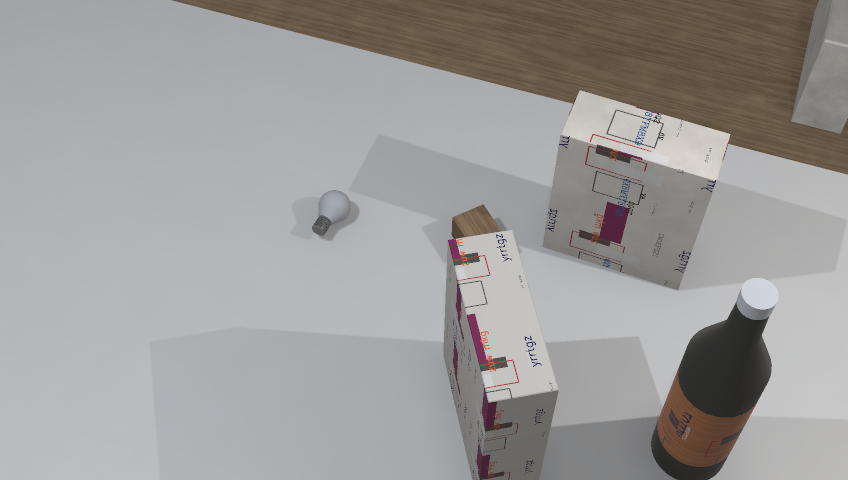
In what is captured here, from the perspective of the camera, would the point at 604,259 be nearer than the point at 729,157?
Yes

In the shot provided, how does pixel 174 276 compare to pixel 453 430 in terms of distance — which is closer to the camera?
pixel 453 430

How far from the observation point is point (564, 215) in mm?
1269

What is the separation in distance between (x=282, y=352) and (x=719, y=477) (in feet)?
1.542

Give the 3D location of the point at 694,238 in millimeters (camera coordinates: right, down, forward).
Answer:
(281, -2, 1216)

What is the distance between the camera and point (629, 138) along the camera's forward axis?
116.1cm

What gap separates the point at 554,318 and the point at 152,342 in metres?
0.436

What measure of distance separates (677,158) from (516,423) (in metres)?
0.317

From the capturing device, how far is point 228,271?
51.63 inches

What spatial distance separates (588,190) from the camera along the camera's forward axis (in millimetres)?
1219

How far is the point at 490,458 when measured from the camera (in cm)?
107.8

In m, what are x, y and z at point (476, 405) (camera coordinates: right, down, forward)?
(0.047, 0.149, 1.055)

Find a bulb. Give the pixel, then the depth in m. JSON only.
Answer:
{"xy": [331, 210], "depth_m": 1.322}

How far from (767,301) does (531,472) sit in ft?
1.007

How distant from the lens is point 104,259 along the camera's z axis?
4.329ft

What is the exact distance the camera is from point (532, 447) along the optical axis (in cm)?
107.6

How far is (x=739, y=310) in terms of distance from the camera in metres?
0.956

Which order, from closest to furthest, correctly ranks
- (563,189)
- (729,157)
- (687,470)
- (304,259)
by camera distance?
(687,470)
(563,189)
(304,259)
(729,157)
